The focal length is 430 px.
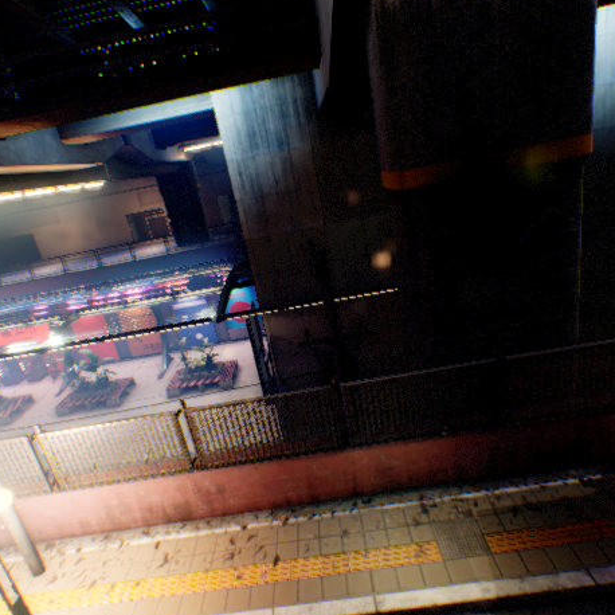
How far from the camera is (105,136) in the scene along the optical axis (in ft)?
54.7

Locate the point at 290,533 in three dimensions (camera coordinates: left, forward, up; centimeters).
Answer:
(29, 694, -368)

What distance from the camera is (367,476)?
7265 mm

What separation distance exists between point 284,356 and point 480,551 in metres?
13.2

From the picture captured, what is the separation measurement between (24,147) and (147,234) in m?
39.4

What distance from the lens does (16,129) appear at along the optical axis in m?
11.8

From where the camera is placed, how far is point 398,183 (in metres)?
7.40

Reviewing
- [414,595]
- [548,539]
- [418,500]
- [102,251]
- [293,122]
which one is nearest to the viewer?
[414,595]

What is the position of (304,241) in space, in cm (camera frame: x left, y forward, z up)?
(18, 1716, 265)

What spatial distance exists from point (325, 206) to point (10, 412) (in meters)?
23.2

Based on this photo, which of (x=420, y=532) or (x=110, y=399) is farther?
(x=110, y=399)

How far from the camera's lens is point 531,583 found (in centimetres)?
559

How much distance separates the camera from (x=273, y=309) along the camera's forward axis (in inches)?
636

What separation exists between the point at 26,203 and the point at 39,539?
2012 inches

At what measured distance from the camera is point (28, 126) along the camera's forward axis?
1176 cm

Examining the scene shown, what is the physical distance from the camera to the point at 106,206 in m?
48.1

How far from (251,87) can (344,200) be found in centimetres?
520

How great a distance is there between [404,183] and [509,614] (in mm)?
6319

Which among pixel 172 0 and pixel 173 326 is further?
pixel 173 326

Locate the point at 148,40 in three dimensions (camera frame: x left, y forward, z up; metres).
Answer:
(3.79, 10.12, 6.31)

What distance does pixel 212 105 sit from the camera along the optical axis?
1552 centimetres

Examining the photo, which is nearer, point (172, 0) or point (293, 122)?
point (172, 0)

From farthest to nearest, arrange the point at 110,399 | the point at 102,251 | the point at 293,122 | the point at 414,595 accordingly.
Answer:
the point at 102,251 → the point at 110,399 → the point at 293,122 → the point at 414,595
